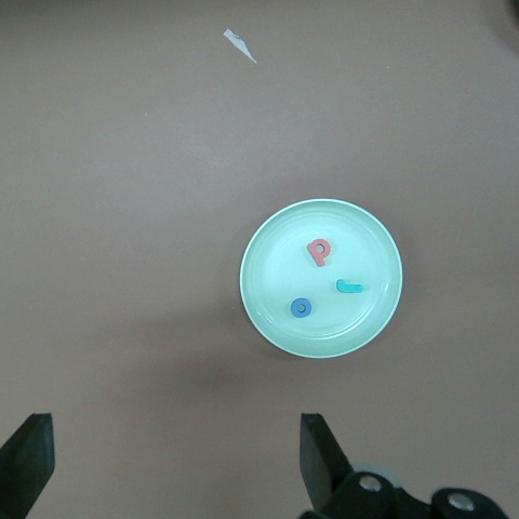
Query: Give your best guess for how wide the green plate is. Answer in centimeters. Round it.
Result: 20
